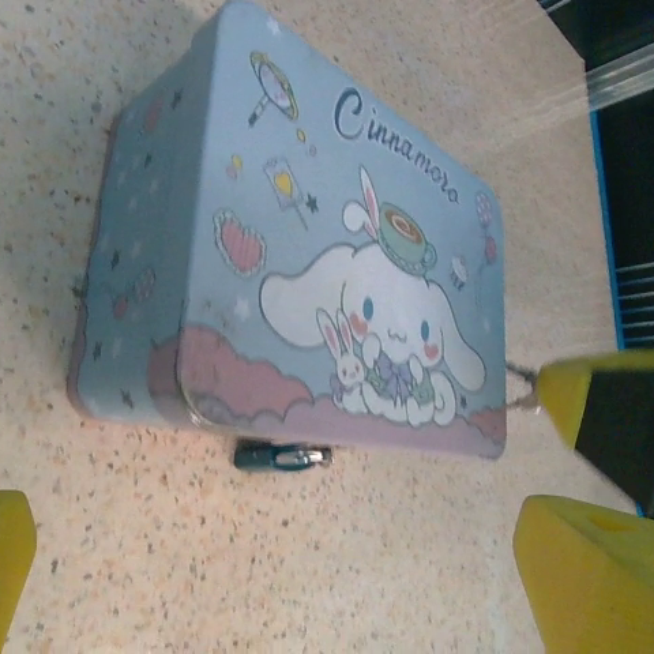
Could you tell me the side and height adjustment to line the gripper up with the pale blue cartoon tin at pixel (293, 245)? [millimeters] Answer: Getting the TCP in line with the pale blue cartoon tin at pixel (293, 245) takes 5 millimeters right and 22 millimeters up.
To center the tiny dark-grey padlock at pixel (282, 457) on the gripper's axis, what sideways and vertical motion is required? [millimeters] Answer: To line the gripper up with the tiny dark-grey padlock at pixel (282, 457) in its own frame, it should move 4 millimeters right and 70 millimeters down.
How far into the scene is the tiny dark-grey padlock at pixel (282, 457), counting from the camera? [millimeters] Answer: The tiny dark-grey padlock at pixel (282, 457) has a depth from the camera of 211 millimeters.
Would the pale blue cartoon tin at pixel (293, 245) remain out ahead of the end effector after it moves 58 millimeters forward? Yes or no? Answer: yes
